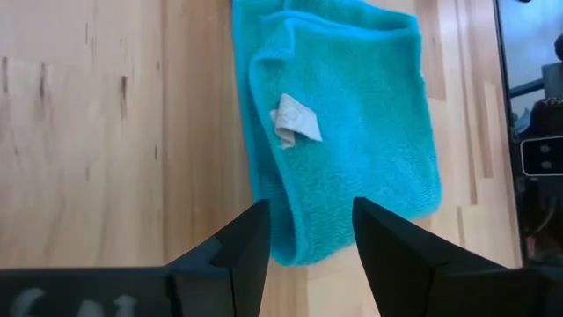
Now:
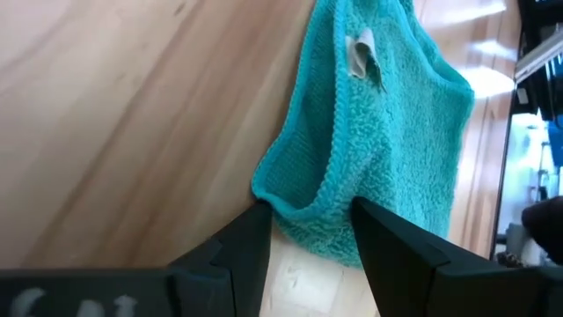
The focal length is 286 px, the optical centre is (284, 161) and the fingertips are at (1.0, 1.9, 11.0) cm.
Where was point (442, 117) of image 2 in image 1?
[395, 68]
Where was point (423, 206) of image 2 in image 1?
[406, 157]
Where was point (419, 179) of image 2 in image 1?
[394, 137]
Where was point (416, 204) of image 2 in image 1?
[399, 160]
